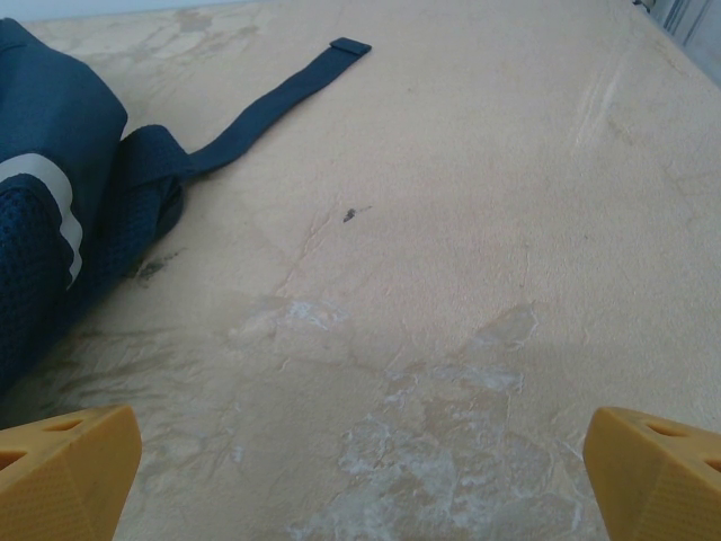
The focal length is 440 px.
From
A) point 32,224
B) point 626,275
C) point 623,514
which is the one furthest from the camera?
point 626,275

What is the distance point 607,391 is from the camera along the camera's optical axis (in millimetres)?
153

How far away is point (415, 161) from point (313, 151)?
56 millimetres

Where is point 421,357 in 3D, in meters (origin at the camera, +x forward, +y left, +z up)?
(0.164, -0.022, -0.033)

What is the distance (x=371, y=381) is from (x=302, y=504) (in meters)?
0.046

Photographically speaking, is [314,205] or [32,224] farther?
[314,205]

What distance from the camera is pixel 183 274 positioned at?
194 mm

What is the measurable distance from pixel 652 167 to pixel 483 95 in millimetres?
101

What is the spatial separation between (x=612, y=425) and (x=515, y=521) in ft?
0.209

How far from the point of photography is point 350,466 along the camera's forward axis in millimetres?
142

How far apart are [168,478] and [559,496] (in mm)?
124

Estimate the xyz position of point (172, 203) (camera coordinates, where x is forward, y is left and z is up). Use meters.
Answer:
(0.209, 0.091, 0.031)

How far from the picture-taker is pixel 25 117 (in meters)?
0.149

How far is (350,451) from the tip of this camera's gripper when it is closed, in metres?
0.057

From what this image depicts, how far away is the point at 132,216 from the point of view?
188 millimetres

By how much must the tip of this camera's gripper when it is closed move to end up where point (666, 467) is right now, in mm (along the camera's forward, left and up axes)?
(-23, -48, 4)

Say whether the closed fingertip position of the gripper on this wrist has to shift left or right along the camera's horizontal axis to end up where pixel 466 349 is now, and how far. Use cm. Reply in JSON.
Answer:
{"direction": "right", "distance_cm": 3.8}

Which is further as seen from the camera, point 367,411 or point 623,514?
point 367,411

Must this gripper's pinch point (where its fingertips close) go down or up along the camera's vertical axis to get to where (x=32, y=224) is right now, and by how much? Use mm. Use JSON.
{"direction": "up", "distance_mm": 49}

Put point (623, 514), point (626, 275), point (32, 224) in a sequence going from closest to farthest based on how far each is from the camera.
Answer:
point (623, 514), point (32, 224), point (626, 275)

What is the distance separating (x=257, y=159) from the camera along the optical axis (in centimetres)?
24.0

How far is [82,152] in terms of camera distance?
0.156 meters

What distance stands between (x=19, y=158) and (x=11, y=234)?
0.091ft

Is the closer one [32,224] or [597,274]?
[32,224]

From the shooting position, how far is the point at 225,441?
0.489 feet

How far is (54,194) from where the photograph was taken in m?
0.139

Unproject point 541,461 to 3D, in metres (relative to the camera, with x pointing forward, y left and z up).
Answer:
(0.140, -0.057, -0.062)
